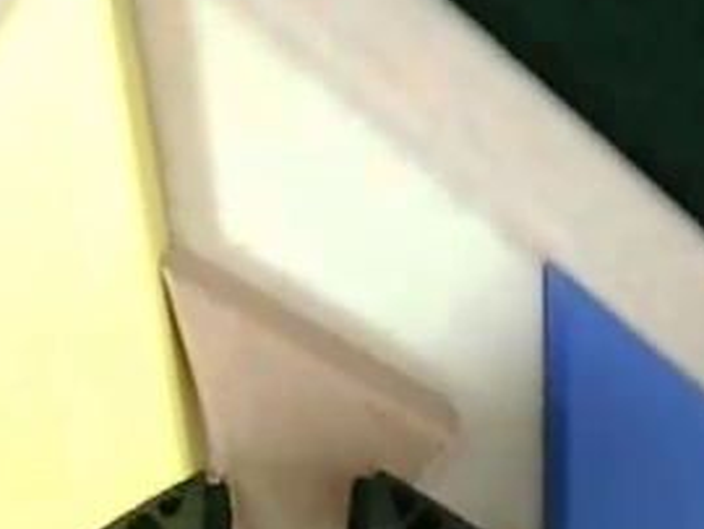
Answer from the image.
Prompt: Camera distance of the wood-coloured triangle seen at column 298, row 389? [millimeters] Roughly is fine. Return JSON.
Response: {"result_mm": 130}

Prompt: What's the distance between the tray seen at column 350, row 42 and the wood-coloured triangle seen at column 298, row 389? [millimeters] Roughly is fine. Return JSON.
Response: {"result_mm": 39}

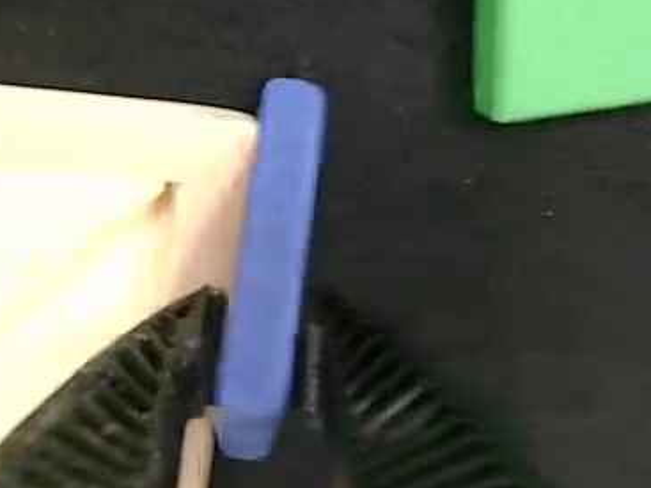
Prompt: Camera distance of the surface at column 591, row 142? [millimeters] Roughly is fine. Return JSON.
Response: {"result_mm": 146}

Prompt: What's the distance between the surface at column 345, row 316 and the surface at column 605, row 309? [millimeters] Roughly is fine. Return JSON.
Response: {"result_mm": 63}

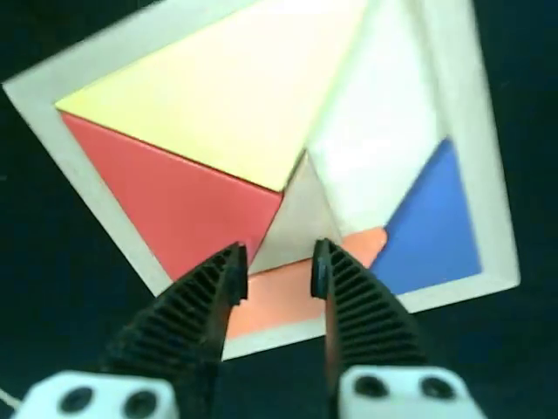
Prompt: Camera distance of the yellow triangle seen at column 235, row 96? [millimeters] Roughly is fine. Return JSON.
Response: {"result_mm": 114}

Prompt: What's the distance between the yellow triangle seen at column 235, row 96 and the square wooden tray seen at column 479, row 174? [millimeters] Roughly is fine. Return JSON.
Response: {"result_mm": 78}

